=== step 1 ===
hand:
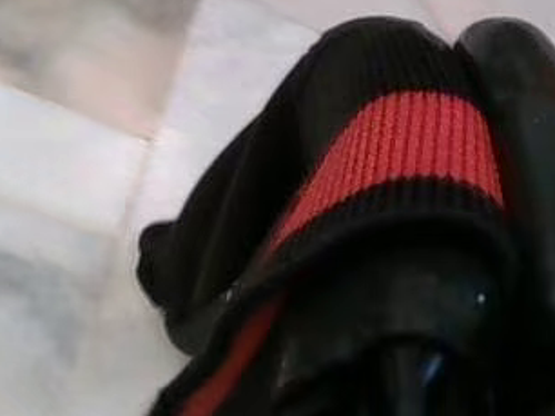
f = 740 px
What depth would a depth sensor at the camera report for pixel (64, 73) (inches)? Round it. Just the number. 33
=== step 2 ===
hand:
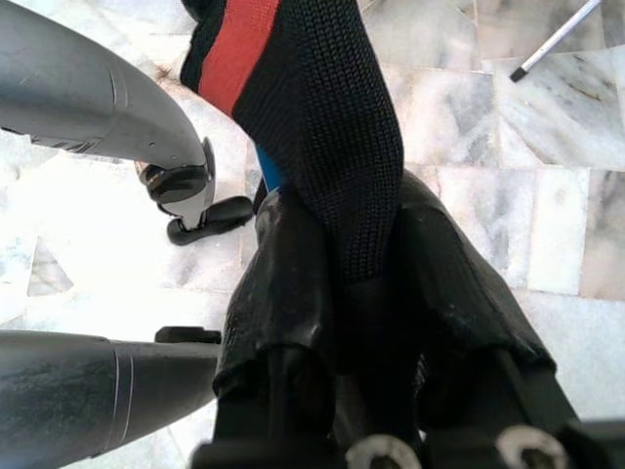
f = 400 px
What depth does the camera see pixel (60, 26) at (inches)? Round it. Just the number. 11
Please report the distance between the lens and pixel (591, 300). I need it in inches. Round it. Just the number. 33
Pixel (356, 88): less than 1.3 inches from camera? No
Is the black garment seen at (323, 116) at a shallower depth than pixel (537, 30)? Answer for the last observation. Yes
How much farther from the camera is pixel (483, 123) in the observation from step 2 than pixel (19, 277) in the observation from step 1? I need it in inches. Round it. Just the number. 7
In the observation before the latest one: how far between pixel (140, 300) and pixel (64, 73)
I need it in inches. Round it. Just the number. 11
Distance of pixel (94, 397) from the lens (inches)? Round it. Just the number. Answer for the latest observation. 10
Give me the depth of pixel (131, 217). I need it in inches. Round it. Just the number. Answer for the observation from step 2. 33
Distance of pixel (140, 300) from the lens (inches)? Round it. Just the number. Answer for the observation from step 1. 29
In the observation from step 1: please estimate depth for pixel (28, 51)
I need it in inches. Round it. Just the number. 33
